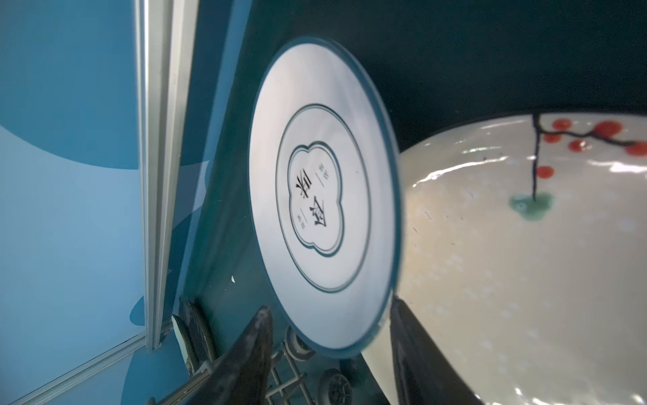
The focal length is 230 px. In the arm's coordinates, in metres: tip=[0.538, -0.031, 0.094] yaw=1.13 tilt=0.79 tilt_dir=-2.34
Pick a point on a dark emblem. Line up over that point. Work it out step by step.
Dark emblem: at (325, 196)
Spot straight below the gripper: (400, 248)
Gap right in the picture: about -0.054 m
Gap up in the picture: about 0.024 m
Picture right, in the arm's axes = (cos(yaw), sin(yaw)) = (cos(1.13), sin(1.13)) = (0.427, 0.904)
Picture up, in the arm's axes = (-sin(yaw), cos(yaw)) = (-0.904, 0.427)
Move = gap right * picture right + gap up * picture up = -0.054 * (0.427, 0.904) + 0.024 * (-0.904, 0.427) = (-0.045, -0.039) m
Goal = tip + move = (0.538, -0.031) + (-0.045, -0.039) = (0.493, -0.070) m
Length of the move = sqrt((-0.045)^2 + (-0.039)^2) = 0.060 m
Lined up before moving (within 0.02 m)? 0.060 >= 0.02, so no
